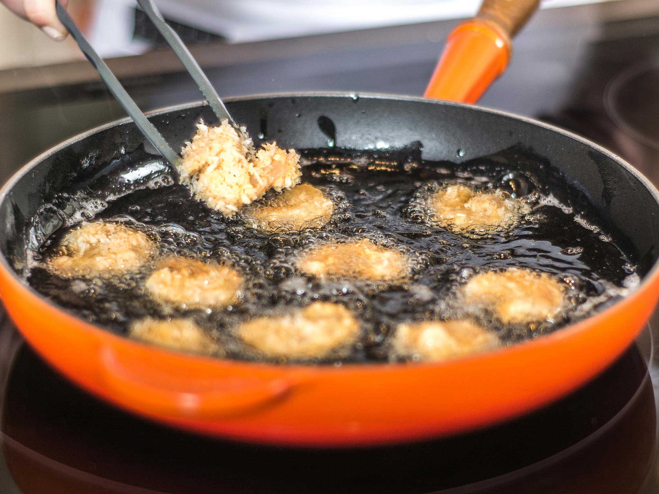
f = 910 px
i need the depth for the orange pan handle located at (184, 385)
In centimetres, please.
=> 30.4 cm
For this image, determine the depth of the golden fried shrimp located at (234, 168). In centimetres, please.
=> 46.7 cm
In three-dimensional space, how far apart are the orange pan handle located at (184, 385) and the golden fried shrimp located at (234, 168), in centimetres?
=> 18.4 cm
